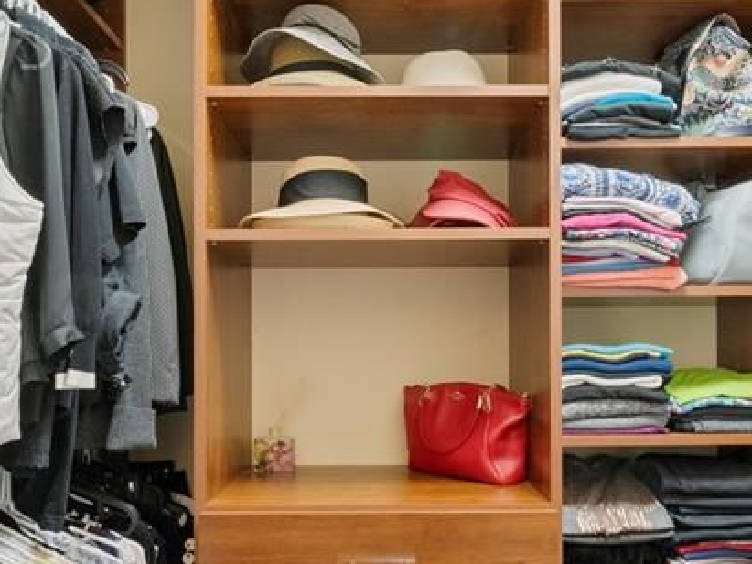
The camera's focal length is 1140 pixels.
I'm wondering how far the gray hat at 313,37 is from the patterned handbag at 732,86. Answer in feet. Answer in a sentence. Going straight from the patterned handbag at 732,86 to the gray hat at 313,37 covers 2.5 ft.
Work out how far the beige hat at 322,198 is from the spot at pixel 701,63. Answer in feet. Answer in a sentence. The distance of the beige hat at 322,198 from the spot at pixel 701,63 is about 2.5 ft.
I'd like the distance from the camera to the spot at pixel 365,295. Answer in feet. Answer in a sentence. Looking through the camera, the spot at pixel 365,295 is about 8.0 ft away.
How distant is the spot at pixel 357,341 from the spot at pixel 365,295 (feet)? Answer in a sentence. The segment joining the spot at pixel 365,295 and the spot at pixel 357,341 has a length of 0.3 ft.
depth from camera for the gray hat at 313,37
Answer in feet. Answer in a sentence. The camera is separated from the gray hat at 313,37 by 6.6 ft.
What's the depth of the beige hat at 322,198 in this frame (feet)? Answer in a sentence. The beige hat at 322,198 sits 6.7 ft from the camera.
